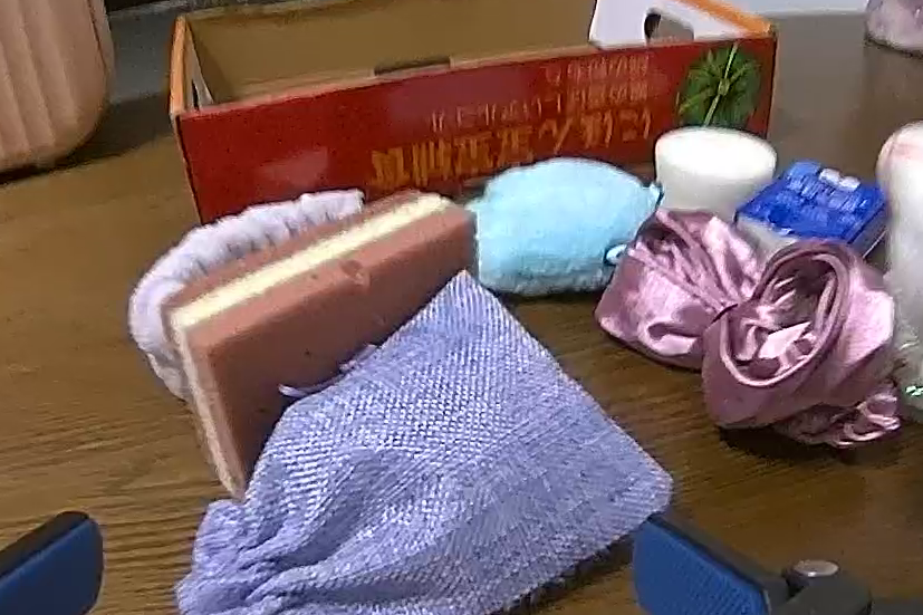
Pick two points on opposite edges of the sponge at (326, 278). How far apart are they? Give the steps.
Actual size: about 10.2 cm
Edges: (191, 410), (416, 193)
Size in pixels = sqrt((416 - 191)^2 + (410 - 193)^2) = 313 px
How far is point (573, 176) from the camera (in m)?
0.351
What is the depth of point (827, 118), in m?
0.482
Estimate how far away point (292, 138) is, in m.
0.392
